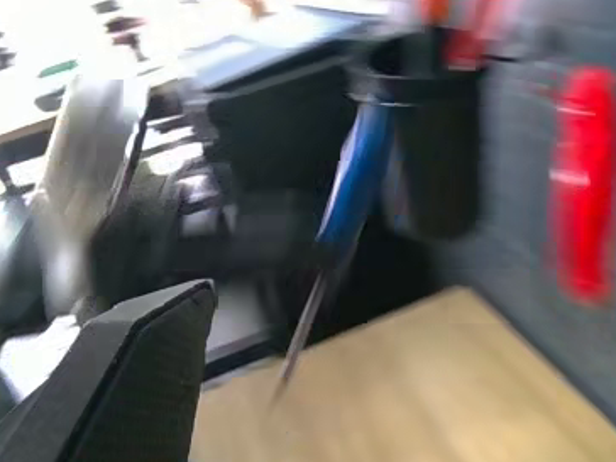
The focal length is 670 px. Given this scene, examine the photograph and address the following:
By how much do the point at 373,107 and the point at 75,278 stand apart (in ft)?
0.630

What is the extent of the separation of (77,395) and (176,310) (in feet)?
0.072

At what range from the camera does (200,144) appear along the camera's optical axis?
33.53 inches

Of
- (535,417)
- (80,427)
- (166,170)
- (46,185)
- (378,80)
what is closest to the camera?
(80,427)

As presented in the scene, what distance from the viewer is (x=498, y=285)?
606 millimetres

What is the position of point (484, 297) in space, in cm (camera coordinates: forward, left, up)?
(64.8, -17.6, -6.6)

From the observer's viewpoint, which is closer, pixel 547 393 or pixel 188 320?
pixel 188 320

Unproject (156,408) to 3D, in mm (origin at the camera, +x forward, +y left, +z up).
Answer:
(83, 18, -21)

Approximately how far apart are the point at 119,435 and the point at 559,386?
1.595ft

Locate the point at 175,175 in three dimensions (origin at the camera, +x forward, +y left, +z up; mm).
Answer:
(290, 55, 23)

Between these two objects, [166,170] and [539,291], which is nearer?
[166,170]

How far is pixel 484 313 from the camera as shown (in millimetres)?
611

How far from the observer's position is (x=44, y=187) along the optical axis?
0.814 feet

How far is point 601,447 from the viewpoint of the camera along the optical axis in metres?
0.433

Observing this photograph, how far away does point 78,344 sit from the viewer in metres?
0.082

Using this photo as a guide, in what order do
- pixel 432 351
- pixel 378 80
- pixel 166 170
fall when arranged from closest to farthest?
1. pixel 166 170
2. pixel 378 80
3. pixel 432 351

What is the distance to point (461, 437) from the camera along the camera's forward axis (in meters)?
0.483

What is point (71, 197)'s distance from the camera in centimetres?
24.5

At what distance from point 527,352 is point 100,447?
52.4 cm

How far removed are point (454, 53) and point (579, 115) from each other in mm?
143

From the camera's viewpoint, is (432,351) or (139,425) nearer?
(139,425)

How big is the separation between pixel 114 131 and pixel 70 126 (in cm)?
1.5

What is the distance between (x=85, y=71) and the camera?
24.3 centimetres
